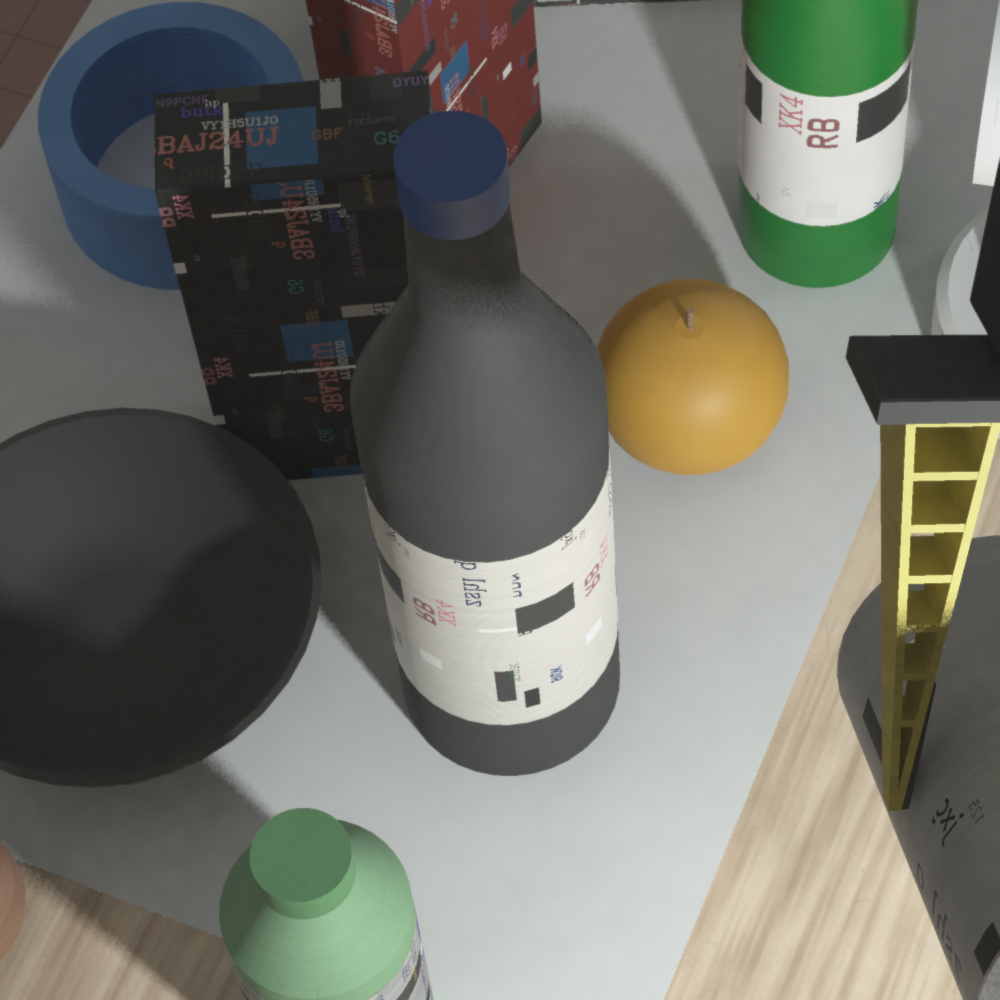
Input: For the bottle @ (322, 915) and the spot at (666, 689), whose distance to the camera is larger? Answer in JSON.
Output: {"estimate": "spot at (666, 689)"}
Input: Guess how far the spot at (235, 446) is from the lens. (Unit: centimeters) Answer in JSON.
Output: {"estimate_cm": 105.2}
Input: Need to know if the spot at (972, 577) is further from the camera than the box @ (286, 249). Answer in JSON.
Output: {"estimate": false}
Input: Work out whether the spot at (82, 890) or the spot at (358, 391) is the more distant one. Answer in JSON.
Output: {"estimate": "spot at (82, 890)"}
Input: From the camera, how far is the bowl @ (143, 594) in centimeters? Answer in JSON.
Output: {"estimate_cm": 106.8}
Input: what is distance of the spot at (652, 426) to the camera
(Unit: centimeters) Answer in JSON.
Output: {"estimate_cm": 104.2}
Input: does the spot at (802, 491) sit further than 43 cm away from the lens
Answer in JSON.
Output: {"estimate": true}
